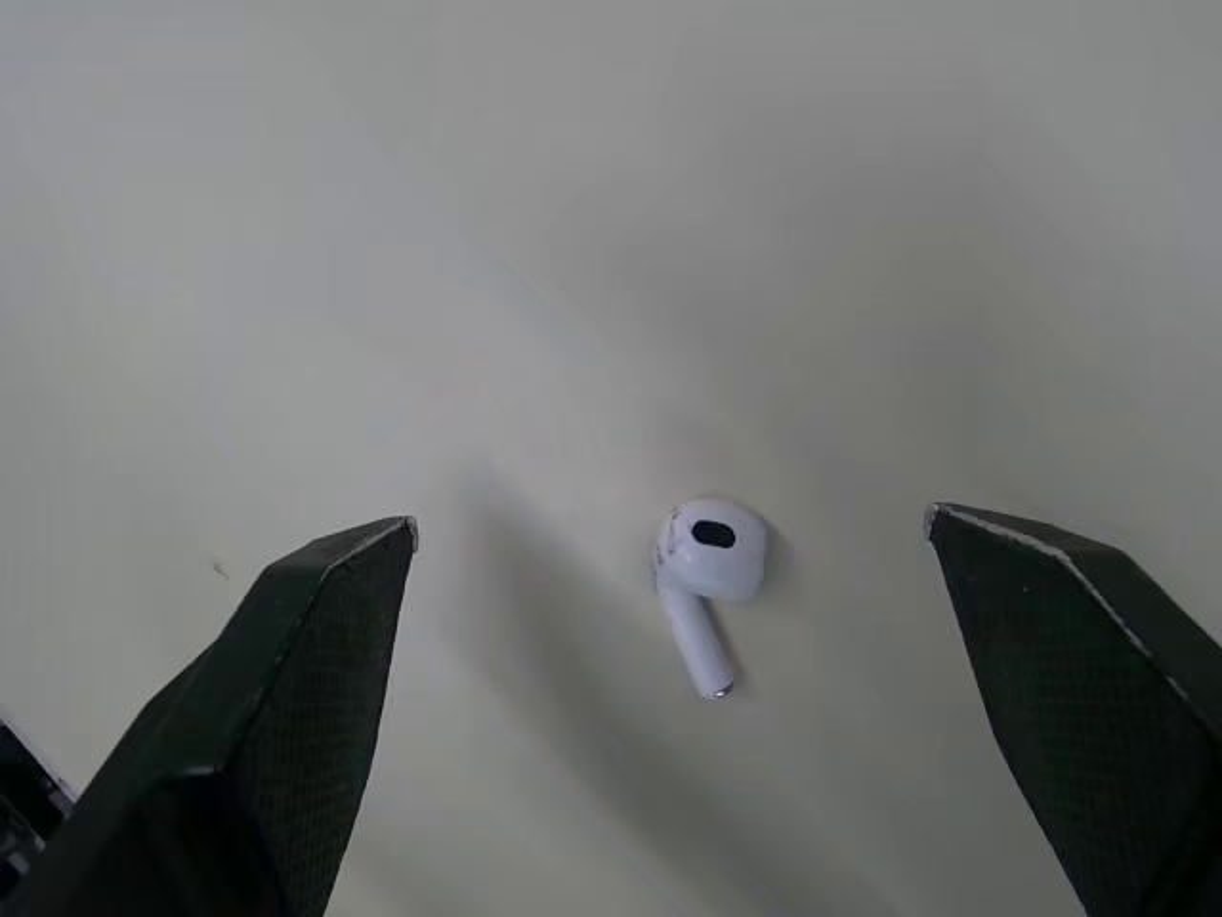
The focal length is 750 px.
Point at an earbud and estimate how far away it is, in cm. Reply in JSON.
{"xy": [711, 549], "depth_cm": 11.0}
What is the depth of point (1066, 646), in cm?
7.2
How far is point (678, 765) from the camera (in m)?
0.118
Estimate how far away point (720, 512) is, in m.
0.112
